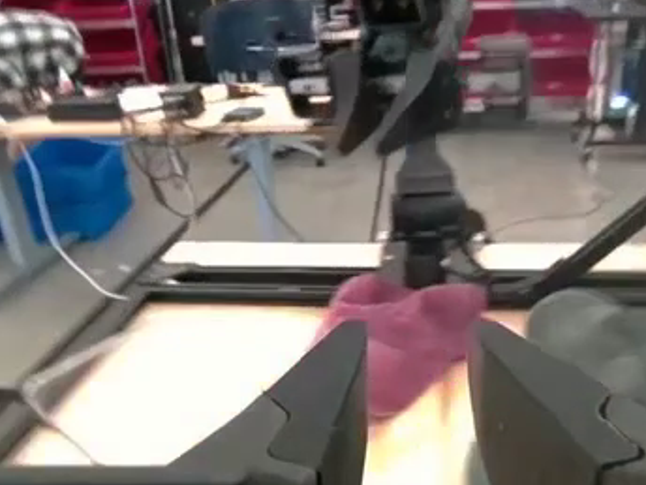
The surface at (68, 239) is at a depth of 345 centimeters.
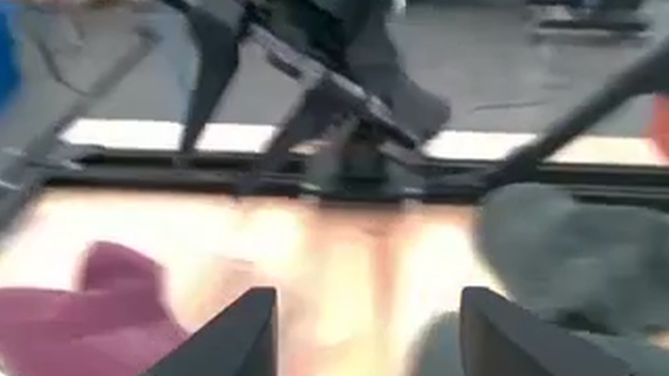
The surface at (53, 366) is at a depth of 39 centimeters.
